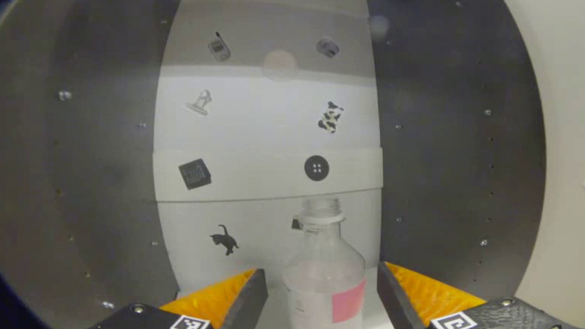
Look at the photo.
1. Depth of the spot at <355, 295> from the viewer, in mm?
around 150 millimeters
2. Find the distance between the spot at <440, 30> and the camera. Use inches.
around 9.1 inches
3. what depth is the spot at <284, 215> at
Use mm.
around 354 millimeters
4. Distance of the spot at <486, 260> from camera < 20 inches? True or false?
true
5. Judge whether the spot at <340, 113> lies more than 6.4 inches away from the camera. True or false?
true
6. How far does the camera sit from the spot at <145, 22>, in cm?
around 20.2 centimeters
